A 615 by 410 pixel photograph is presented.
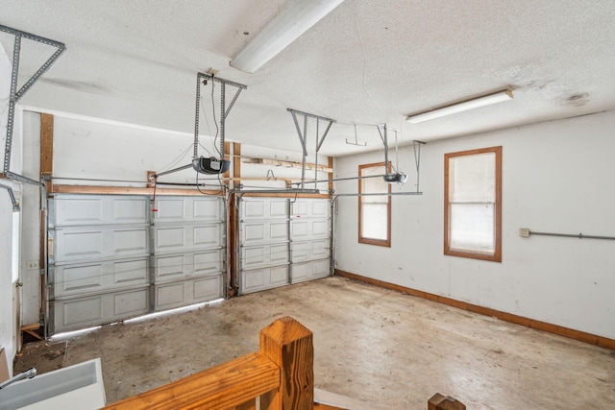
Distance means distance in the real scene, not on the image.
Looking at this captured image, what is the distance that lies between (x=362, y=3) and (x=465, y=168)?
3.84 metres

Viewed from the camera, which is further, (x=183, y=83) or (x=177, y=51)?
(x=183, y=83)

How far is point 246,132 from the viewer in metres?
4.47

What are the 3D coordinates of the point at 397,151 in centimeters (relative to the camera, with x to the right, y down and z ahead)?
(172, -103, 543)

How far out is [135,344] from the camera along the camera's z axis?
3424 millimetres

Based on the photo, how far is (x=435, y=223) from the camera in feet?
16.1

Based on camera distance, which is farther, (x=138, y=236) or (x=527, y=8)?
(x=138, y=236)

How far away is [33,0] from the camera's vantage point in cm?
159

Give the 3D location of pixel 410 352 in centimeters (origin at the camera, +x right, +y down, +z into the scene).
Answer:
(117, 167, 320)

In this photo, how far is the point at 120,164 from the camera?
13.6 feet

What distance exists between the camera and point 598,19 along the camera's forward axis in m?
1.69

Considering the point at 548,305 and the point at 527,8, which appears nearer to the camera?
the point at 527,8

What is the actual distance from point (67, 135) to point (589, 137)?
6599mm

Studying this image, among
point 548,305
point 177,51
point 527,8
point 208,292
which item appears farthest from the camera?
point 208,292

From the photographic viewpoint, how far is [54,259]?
3.62 m

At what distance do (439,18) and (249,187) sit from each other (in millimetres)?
4272

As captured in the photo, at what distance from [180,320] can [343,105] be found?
3.73 meters

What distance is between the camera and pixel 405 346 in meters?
3.35

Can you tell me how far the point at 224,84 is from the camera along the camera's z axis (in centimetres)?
258

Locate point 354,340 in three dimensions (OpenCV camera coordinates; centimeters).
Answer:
(58, 168, 351)

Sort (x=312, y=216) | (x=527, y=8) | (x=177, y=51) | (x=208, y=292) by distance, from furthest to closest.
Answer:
(x=312, y=216) > (x=208, y=292) > (x=177, y=51) > (x=527, y=8)

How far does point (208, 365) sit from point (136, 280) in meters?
1.98

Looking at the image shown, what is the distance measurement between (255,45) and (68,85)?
2.17 m
